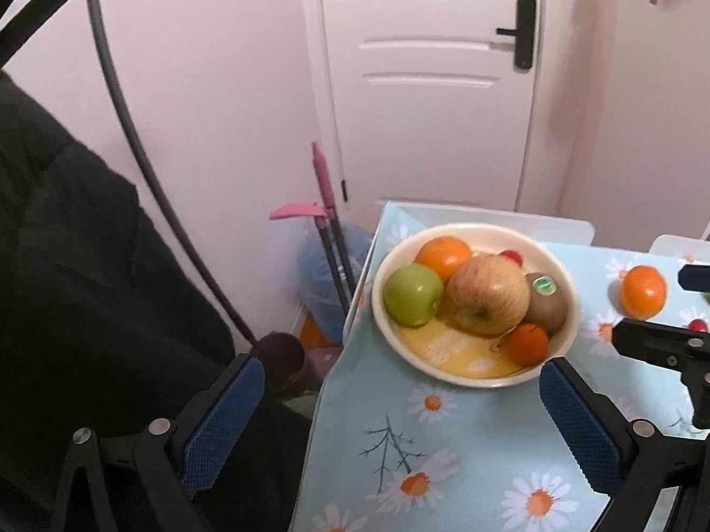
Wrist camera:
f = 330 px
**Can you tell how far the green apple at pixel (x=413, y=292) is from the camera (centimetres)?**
I'd say 28.0 centimetres.

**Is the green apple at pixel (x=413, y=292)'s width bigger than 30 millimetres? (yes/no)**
yes

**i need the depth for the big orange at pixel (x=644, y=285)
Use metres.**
0.280 metres or so.

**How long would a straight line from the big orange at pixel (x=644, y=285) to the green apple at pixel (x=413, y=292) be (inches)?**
Around 9.8 inches.

